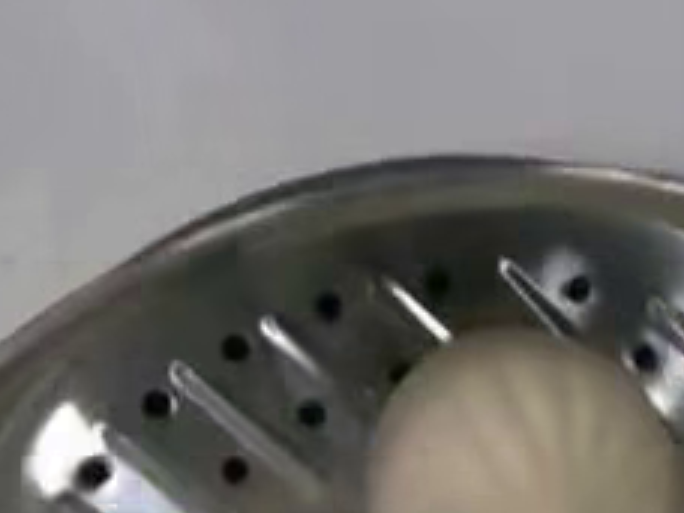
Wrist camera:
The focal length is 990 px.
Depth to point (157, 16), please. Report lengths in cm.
39.0
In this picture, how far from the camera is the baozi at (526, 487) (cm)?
23.2
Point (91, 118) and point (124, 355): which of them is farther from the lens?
point (91, 118)
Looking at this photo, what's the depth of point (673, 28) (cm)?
38.8
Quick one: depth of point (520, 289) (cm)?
24.7
